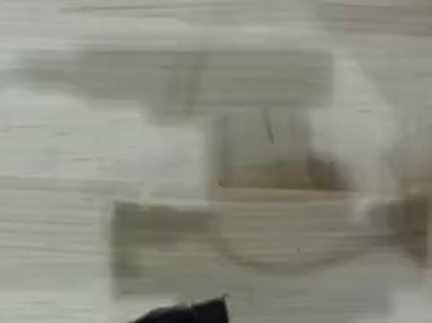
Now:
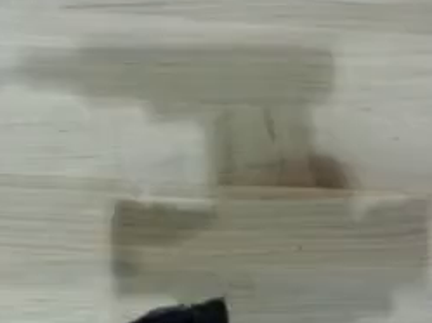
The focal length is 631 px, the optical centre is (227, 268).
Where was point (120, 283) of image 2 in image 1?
[119, 285]
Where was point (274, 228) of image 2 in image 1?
[273, 230]
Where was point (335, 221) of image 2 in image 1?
[334, 223]
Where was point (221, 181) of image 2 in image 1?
[219, 183]
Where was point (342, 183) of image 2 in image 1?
[340, 185]
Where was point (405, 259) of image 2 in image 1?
[403, 261]
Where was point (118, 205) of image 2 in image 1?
[118, 207]
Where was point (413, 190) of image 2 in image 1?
[412, 191]
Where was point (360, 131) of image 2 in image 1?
[358, 133]
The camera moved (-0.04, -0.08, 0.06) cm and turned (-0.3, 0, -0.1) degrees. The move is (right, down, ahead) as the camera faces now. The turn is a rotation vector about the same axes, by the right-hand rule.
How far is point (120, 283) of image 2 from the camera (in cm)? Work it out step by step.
Match in image 1: (119, 285)
Lens distortion: small
With the camera's turn undone = (119, 285) rotated by (0.3, 0, 0.1) degrees = (119, 282)
Shift in x = 119 - 120 = -1 px, too small to triangulate
Estimated depth ≈ 37.9 cm
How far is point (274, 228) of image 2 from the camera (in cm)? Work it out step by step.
Match in image 1: (273, 230)
Lens distortion: small
With the camera's turn undone = (273, 230) rotated by (0.3, 0, 0.1) degrees = (273, 227)
Shift in x = 273 - 274 = -1 px, too small to triangulate
Estimated depth ≈ 38.2 cm
